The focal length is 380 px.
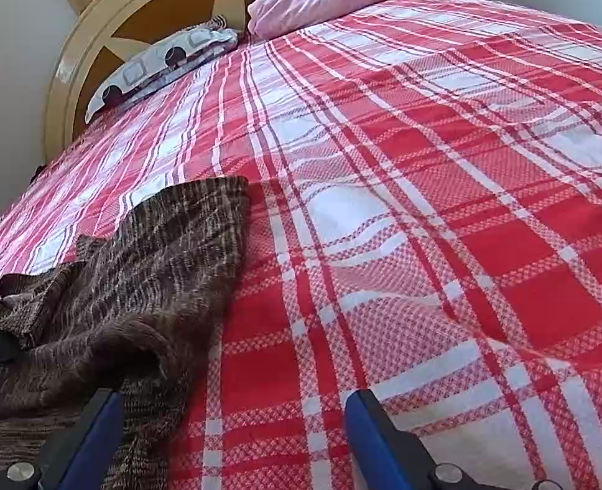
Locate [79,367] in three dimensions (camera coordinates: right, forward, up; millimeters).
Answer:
(-108, 158, -59)

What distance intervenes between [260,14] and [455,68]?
92.6 centimetres

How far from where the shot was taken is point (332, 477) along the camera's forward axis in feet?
0.312

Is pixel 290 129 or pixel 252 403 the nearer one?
pixel 252 403

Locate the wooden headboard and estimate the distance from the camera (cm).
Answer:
(166,9), 132.2 cm

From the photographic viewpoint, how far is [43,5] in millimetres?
1227

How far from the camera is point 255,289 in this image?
0.582ft

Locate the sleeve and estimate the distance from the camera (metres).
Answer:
(129, 302), 0.204 metres

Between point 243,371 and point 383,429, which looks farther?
point 243,371

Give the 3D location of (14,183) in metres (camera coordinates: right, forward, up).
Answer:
(-1.583, 1.707, 0.406)

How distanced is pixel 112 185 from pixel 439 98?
1.389 ft

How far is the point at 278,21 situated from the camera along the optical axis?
3.301 feet

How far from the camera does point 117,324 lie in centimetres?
15.1

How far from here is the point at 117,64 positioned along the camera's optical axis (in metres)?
1.429

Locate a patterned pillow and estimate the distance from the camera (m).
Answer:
(160,65), 1.177 m

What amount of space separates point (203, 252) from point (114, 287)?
0.066m

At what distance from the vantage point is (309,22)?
0.980 m

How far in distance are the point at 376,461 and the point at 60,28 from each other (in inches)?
77.75

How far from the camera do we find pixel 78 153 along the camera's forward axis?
3.379 feet

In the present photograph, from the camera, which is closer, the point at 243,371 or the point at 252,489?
the point at 252,489
